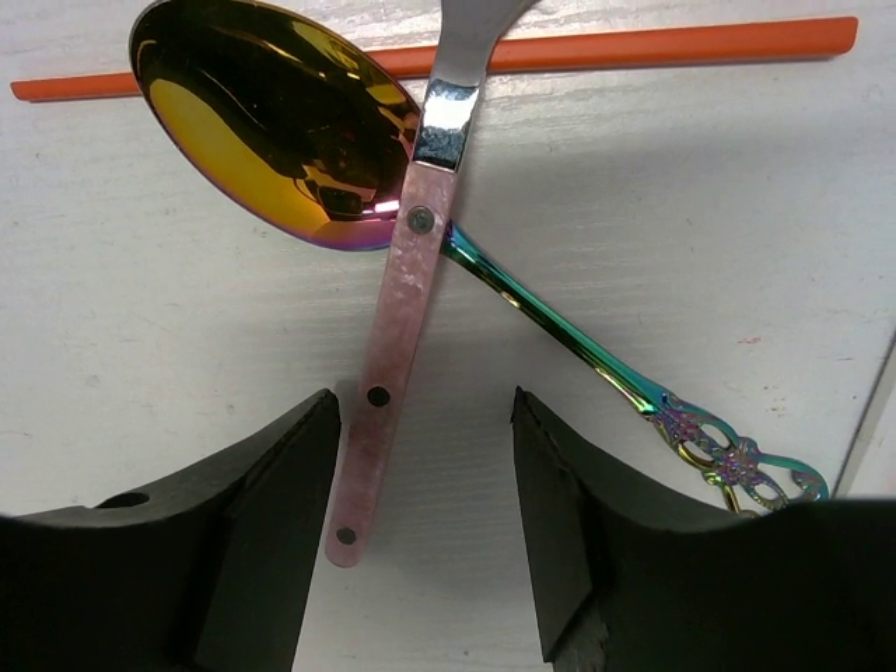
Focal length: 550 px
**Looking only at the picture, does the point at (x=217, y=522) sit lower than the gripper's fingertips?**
yes

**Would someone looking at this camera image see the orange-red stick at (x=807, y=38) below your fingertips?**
no

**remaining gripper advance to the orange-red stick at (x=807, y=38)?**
about 42 mm

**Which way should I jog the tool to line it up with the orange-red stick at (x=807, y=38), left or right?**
right

